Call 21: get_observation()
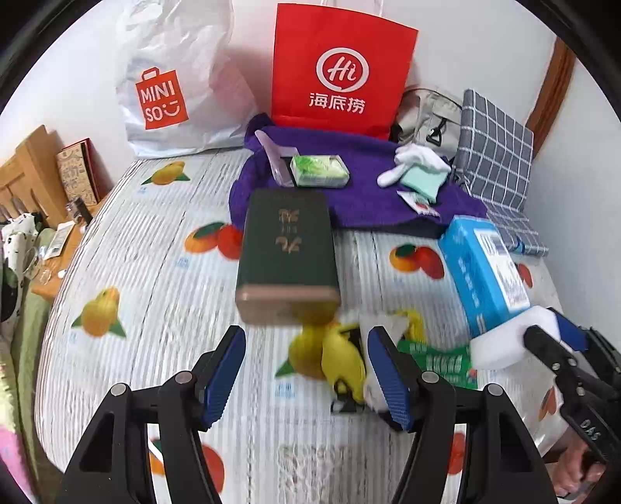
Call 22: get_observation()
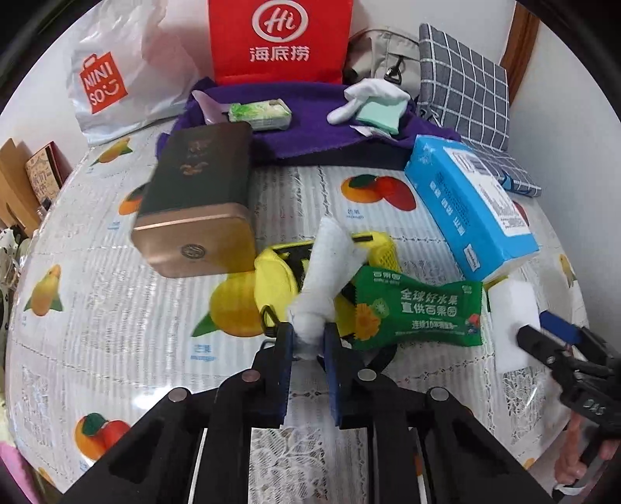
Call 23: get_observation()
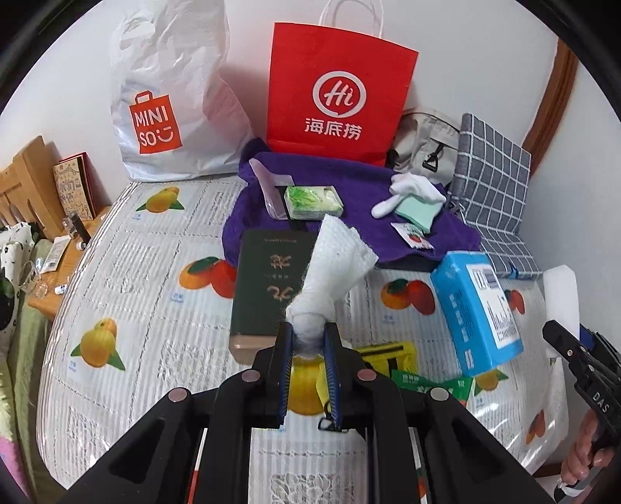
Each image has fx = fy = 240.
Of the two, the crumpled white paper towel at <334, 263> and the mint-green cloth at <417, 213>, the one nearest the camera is the crumpled white paper towel.
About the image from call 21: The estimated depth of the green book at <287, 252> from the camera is 188 millimeters.
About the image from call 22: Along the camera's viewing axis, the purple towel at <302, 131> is 272 millimeters out.
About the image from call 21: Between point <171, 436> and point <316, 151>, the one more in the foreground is point <171, 436>.
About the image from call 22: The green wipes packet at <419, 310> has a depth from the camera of 149 millimeters.
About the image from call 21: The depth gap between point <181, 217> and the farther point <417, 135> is 114 millimeters.
